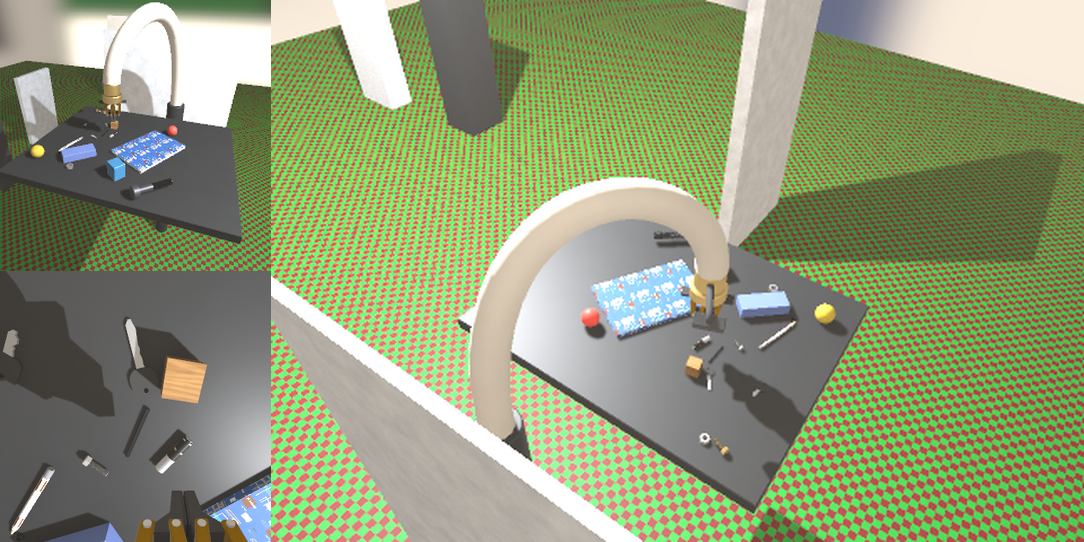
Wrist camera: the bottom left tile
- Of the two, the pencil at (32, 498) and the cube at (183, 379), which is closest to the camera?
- The cube is the nearer one.
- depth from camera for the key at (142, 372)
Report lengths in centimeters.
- Around 16.7 cm.
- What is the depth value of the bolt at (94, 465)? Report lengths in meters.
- I'd say 0.193 m.
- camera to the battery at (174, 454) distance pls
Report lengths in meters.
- Depth: 0.177 m.
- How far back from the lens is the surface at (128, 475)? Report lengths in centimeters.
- The camera is 20.0 cm from the surface at (128, 475).
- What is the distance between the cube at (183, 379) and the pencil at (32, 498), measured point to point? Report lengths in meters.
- Roughly 0.197 m.
